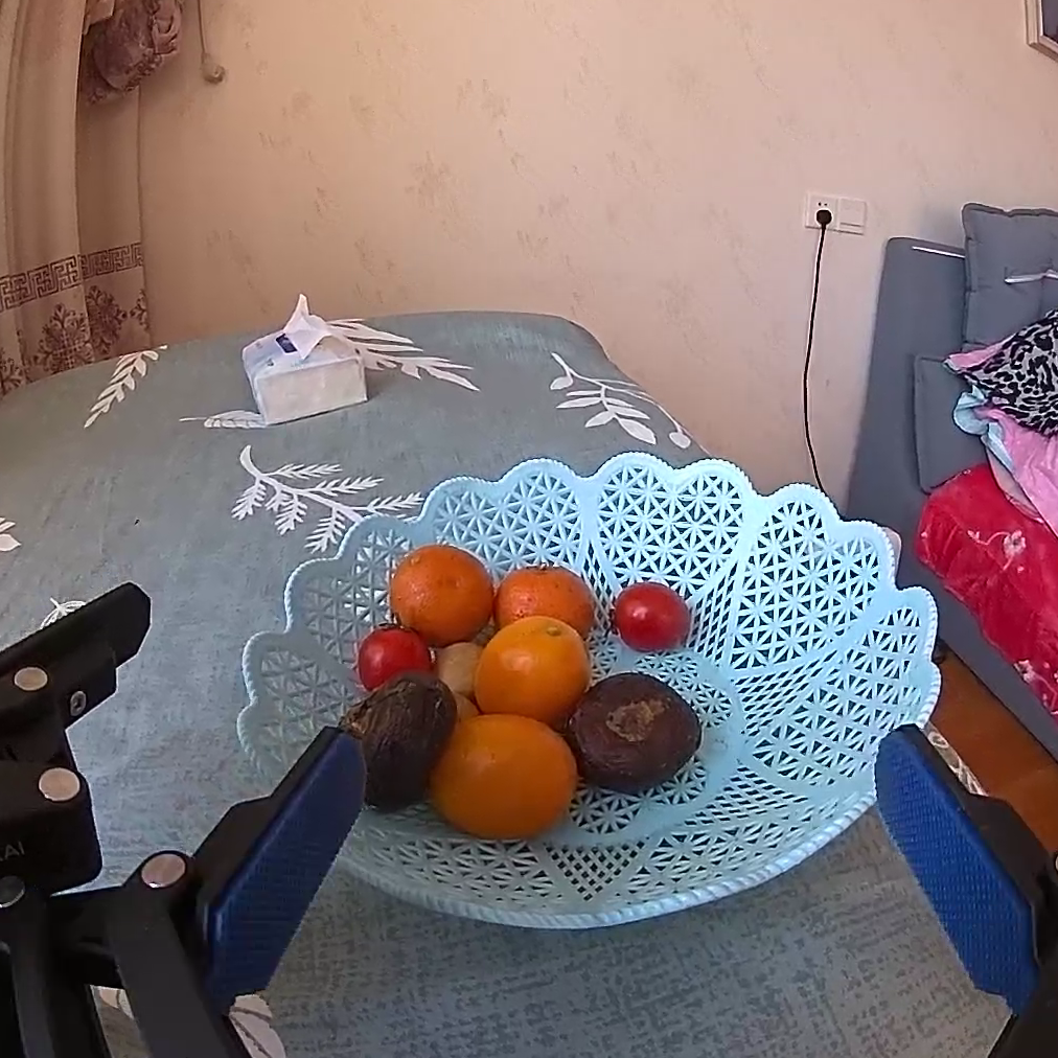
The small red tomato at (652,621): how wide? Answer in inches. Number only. 1.2
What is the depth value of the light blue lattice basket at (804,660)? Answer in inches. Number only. 8.8
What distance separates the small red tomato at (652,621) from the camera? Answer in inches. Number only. 9.7
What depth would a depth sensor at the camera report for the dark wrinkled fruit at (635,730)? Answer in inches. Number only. 7.4
